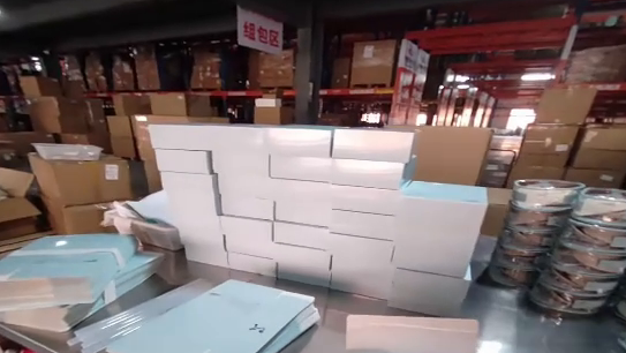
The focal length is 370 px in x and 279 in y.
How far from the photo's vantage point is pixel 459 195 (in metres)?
0.67

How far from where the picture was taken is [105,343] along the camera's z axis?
21.18 inches

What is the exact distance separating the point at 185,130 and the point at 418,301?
695 mm

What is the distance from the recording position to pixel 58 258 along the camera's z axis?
67.5 centimetres

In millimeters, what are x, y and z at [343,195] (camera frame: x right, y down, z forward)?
(61, 53, 736)

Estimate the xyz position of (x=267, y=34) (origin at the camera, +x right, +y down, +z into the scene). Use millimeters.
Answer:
(-591, -2327, 5301)

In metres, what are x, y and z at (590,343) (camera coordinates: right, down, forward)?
(0.551, 0.436, 0.675)

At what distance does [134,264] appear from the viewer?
2.618ft

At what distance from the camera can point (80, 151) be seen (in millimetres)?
2893

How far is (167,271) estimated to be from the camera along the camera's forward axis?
3.507 ft

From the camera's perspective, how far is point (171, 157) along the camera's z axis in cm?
86.2

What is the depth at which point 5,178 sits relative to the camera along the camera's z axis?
2.95 m

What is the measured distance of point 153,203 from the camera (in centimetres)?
117.3

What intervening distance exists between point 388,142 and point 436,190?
0.495 feet
